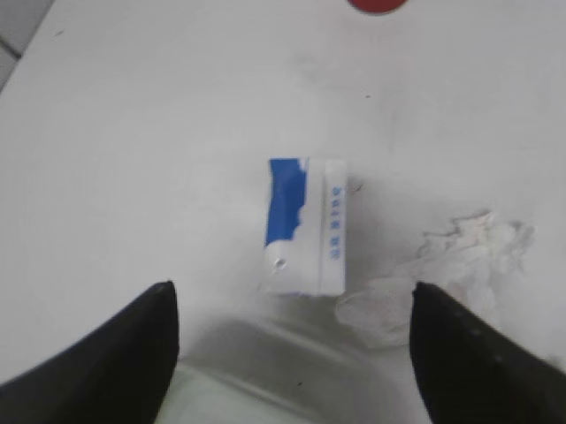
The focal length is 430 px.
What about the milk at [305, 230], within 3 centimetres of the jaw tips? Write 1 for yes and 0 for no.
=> 0
